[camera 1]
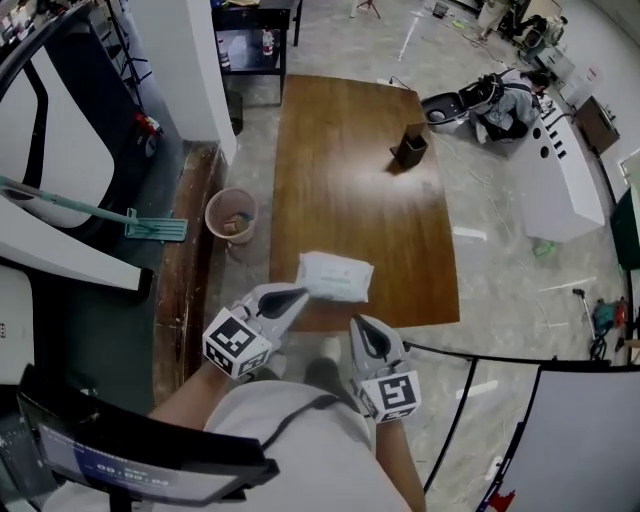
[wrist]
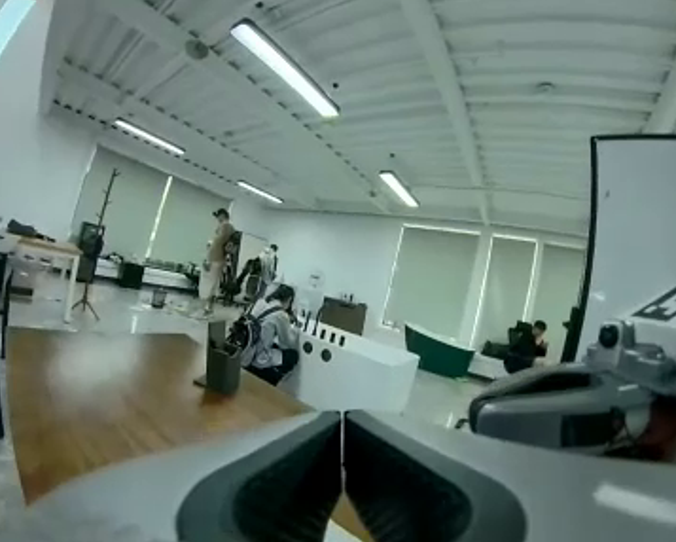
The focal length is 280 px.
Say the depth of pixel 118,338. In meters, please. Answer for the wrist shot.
0.71

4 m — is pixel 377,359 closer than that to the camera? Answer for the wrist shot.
Yes

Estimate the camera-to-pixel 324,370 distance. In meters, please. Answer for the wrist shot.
2.30

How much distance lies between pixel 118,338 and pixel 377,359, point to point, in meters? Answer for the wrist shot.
1.81

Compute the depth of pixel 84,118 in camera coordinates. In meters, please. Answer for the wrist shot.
3.39

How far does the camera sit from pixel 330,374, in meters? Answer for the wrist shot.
2.28

